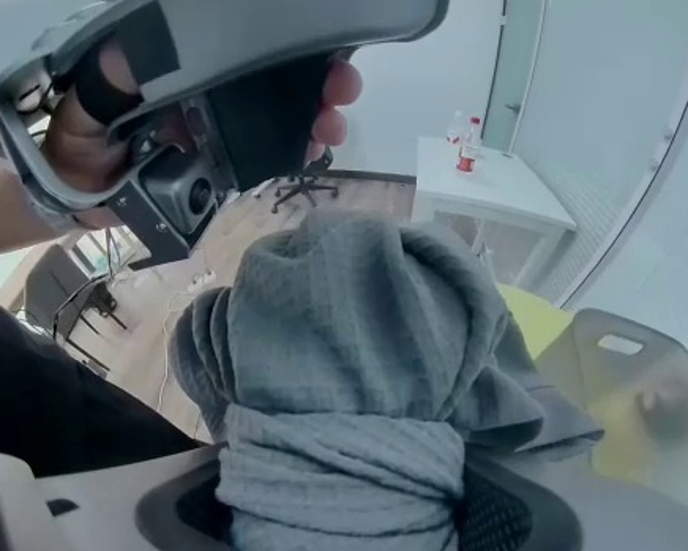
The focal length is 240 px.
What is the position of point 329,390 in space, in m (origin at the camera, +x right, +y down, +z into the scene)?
(-0.005, 0.036, 0.070)

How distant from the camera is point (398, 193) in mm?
2411

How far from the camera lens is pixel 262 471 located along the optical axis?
0.054 metres

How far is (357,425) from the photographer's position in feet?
0.207

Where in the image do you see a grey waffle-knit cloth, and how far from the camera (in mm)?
[347,338], 76 mm

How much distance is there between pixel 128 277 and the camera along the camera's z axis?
5.953 feet

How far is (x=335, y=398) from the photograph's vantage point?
0.069m

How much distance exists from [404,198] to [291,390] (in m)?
2.480

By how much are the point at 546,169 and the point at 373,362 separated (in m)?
1.381

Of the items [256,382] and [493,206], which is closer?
[256,382]

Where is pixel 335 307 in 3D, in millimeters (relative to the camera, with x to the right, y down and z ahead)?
(-3, 10, 79)

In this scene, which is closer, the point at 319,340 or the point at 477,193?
the point at 319,340

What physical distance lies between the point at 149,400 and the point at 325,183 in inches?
97.65

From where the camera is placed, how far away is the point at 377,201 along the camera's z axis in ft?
7.534

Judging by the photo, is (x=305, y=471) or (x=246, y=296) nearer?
(x=305, y=471)

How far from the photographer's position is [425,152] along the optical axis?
3.555ft

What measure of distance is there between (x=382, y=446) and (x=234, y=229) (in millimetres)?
2334

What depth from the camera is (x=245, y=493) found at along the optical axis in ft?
0.162
